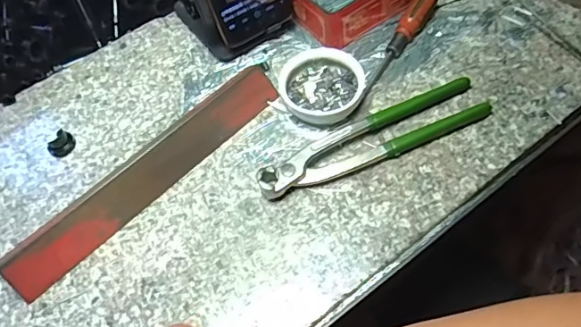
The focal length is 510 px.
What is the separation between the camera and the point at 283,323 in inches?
14.11

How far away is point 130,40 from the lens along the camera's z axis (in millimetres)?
526

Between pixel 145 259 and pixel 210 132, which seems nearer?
pixel 145 259

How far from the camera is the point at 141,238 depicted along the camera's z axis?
0.403 m

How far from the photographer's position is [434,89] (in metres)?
0.443

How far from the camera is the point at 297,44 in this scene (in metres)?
0.498

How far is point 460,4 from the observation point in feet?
1.666

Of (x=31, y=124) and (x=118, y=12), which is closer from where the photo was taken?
(x=31, y=124)

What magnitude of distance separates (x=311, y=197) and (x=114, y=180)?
15.8 centimetres

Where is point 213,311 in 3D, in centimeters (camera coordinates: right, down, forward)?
(-5.5, 10.4, 36.7)

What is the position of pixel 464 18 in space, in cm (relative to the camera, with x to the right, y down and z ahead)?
(17.2, -14.4, 49.8)

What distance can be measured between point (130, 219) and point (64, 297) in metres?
0.074

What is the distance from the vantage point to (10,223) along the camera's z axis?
0.423 metres

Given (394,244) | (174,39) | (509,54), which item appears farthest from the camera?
(174,39)

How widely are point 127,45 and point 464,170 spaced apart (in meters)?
0.355

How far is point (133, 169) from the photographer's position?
41.1 cm

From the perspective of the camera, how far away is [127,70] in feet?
1.652

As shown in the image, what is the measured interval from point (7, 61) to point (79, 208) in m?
0.193

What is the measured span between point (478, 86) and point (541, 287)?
591 mm

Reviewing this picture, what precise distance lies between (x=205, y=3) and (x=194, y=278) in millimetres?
241

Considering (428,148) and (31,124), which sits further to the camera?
(31,124)

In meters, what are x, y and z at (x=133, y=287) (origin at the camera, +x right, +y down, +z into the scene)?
(-0.117, 0.091, 0.383)

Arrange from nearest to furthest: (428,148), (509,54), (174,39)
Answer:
(428,148) → (509,54) → (174,39)
